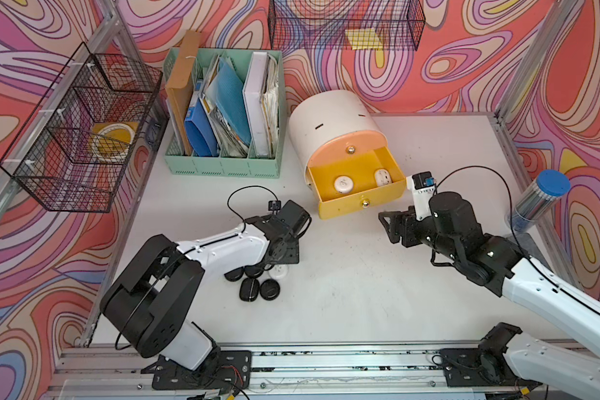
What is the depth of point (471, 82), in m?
1.172
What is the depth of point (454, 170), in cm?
69.6
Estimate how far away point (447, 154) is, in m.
1.127
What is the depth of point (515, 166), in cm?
112.5
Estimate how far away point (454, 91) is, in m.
1.197
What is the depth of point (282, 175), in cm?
106.7
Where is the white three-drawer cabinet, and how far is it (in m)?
(315, 118), 0.926 m
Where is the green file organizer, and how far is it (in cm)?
(273, 167), 101.7 cm
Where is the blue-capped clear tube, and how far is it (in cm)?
(548, 186), 81.1 cm
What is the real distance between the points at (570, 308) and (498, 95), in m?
0.879
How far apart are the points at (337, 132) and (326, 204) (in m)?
0.176
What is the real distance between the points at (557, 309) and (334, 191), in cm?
52.4
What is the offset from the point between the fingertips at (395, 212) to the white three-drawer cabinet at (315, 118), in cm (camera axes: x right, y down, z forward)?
-18.1, -22.4, 11.7
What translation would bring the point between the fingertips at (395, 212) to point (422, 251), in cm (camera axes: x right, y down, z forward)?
3.1, 6.0, -10.3
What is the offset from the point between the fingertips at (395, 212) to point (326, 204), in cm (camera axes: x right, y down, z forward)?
-15.6, -1.7, 0.2
